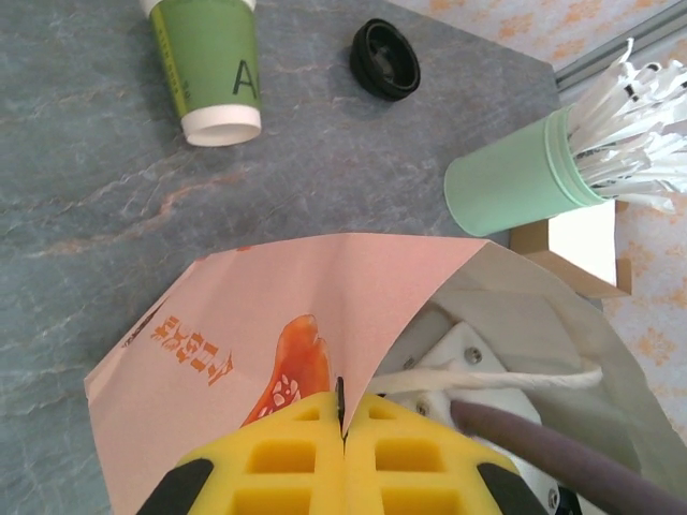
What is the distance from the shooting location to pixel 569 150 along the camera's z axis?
0.388m

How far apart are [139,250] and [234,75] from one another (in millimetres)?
151

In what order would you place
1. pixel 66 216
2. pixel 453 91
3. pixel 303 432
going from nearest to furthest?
pixel 303 432
pixel 66 216
pixel 453 91

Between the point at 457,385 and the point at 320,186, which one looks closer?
the point at 457,385

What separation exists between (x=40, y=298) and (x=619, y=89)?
461mm

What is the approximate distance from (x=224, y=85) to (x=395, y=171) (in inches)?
8.99

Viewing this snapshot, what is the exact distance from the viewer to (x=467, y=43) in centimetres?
60.6

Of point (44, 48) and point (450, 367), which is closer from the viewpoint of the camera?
point (450, 367)

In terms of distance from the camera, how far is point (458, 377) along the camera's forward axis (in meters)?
0.129

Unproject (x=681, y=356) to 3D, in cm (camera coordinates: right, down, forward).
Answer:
(52.8, 15.1, 64.4)

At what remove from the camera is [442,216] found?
512 millimetres

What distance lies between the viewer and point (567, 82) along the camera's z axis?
75.3 cm

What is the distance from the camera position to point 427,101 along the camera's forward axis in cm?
53.6

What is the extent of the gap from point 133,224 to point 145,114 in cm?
9.4

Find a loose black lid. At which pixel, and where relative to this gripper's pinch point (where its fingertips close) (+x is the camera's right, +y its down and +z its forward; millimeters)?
(384, 59), offset (53, -265, 393)

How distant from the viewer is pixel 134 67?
34.6cm

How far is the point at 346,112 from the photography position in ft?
1.508

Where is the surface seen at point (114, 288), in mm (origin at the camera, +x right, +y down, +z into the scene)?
(-165, 22, 309)
